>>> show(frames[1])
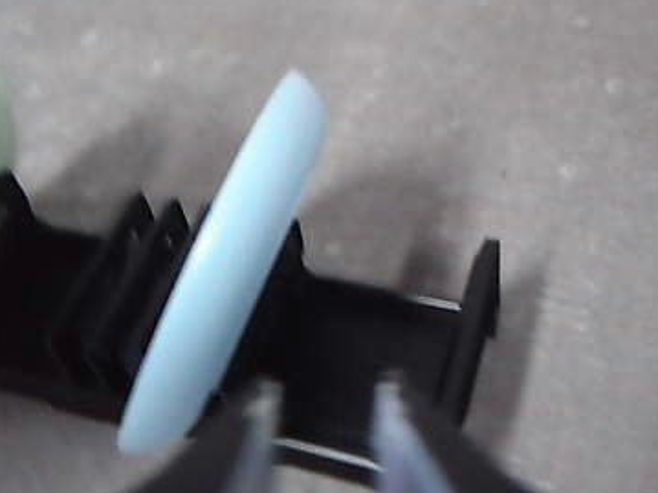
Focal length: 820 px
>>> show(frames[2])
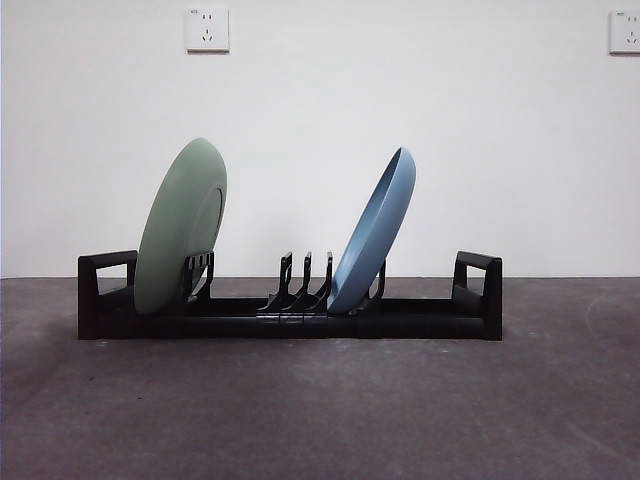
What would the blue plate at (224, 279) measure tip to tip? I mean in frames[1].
Around 177 mm, longest side.
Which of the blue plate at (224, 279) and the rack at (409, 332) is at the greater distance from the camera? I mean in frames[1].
My answer is the rack.
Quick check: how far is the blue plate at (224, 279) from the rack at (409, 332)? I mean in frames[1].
185 mm
